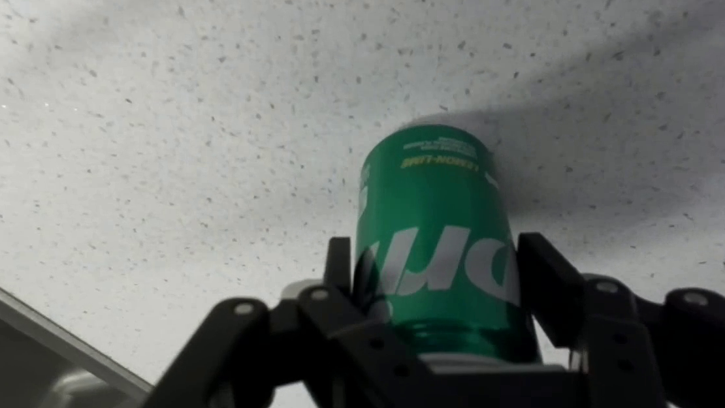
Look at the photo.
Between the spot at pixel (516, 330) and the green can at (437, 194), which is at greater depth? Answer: The green can at (437, 194) is the farther one.
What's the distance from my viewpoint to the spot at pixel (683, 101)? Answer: Roughly 0.165 metres from the viewpoint.
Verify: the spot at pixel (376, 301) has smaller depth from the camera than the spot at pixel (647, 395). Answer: no
